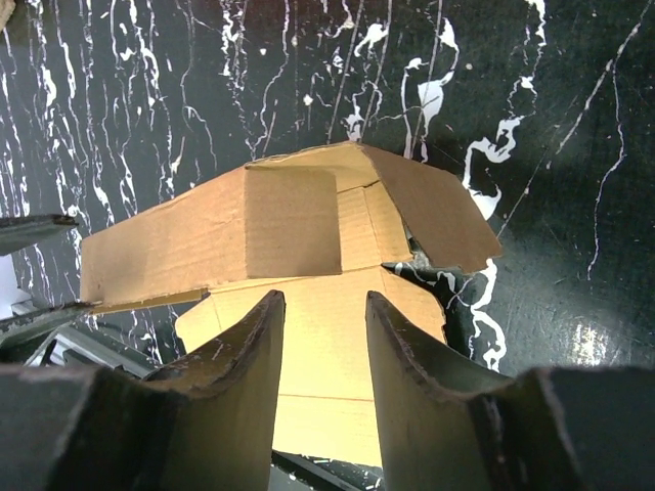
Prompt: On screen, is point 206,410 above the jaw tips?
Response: No.

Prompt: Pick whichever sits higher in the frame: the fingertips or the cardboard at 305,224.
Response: The cardboard at 305,224 is higher in the frame.

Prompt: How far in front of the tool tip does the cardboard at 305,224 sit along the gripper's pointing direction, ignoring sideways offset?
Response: About 3.3 centimetres along the axis.

